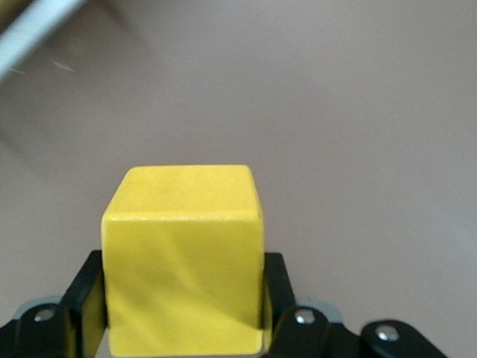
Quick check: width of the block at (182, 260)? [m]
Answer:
0.050 m.
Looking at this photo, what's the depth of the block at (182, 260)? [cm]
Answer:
14.1 cm.
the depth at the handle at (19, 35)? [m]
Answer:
0.294 m.
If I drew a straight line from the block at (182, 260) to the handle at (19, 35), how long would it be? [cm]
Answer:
21.7 cm.
